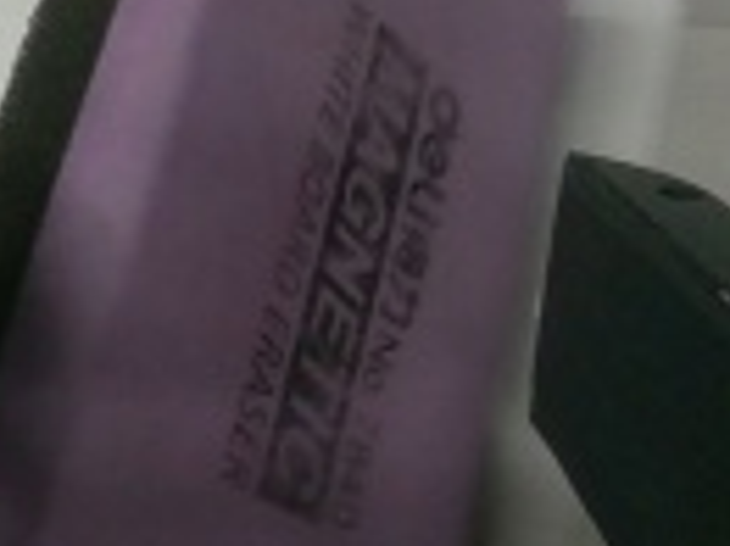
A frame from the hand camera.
**Question:** Figure out whether the purple eraser at pixel (264,264) or the spot at (487,158) is nearer the camera.
**Answer:** the purple eraser at pixel (264,264)

**Question:** Can you tell if the spot at (142,543) is closer to the camera than the spot at (504,470)? Return a boolean.
**Answer:** true

**Question:** Checking: how far is the spot at (103,214) from my camera right now?
**Answer:** 8.4 cm

**Question:** Next, the distance between the spot at (186,214) and the purple eraser at pixel (264,264).
**Answer:** 0.8 cm

**Question:** Between the spot at (103,214) and the spot at (208,275), what's the distance?
**Answer:** 0.9 cm

**Question:** distance from camera to the spot at (208,275)?
**Answer:** 8.7 cm

**Question:** Is the spot at (125,259) nearer than 10 cm to the camera or not? Return a boolean.
**Answer:** true

